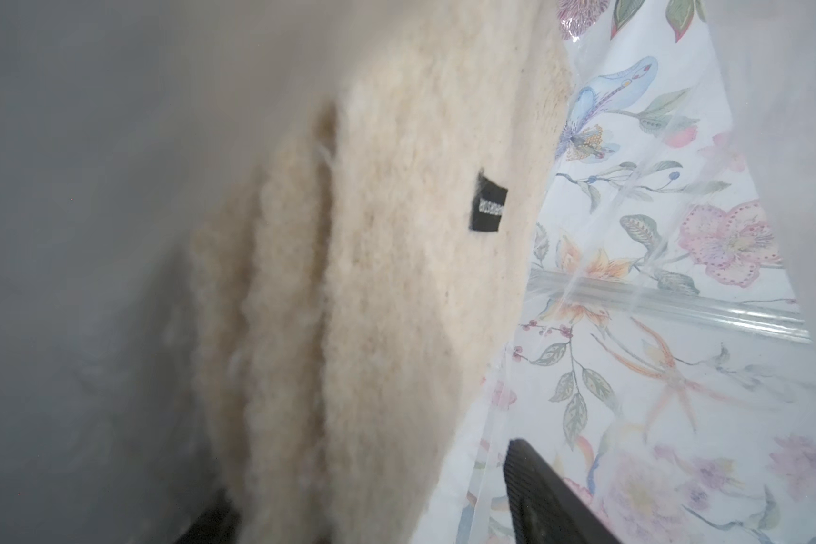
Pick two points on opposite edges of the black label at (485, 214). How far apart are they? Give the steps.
True size ≈ 2.2 cm
Endpoints: (482, 232), (493, 182)
Apparent size = √((493 - 482)² + (232 - 182)²) = 51 px
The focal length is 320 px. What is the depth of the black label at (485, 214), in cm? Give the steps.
Distance = focal length · true size / apparent size = 320 · 2.2 / 51 = 13.8 cm
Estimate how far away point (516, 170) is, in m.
0.175
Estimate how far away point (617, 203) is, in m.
0.536
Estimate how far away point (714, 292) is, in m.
0.567
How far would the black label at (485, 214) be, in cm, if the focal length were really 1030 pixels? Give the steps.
Distance = focal length · true size / apparent size = 1030 · 2.2 / 51 = 44.4 cm
